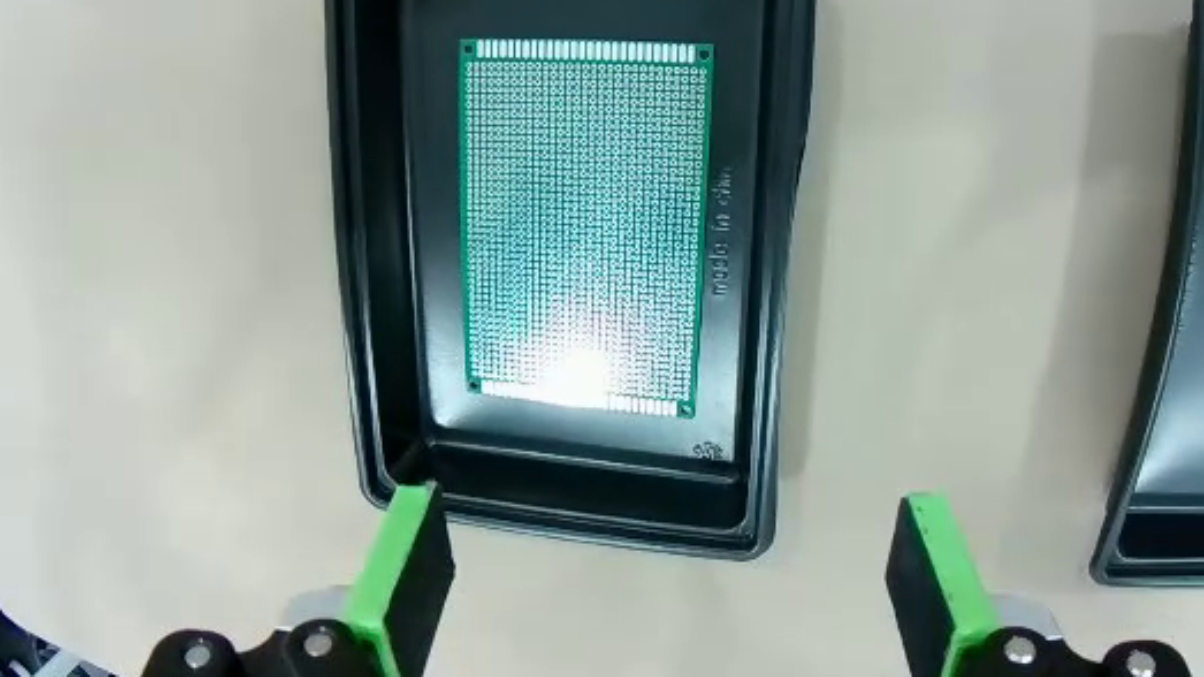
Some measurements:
**Would a 20 centimetres slot accommodate the BCB widthwise?**
Yes.

**how long is the BCB
Tell me briefly.**
around 11.9 centimetres

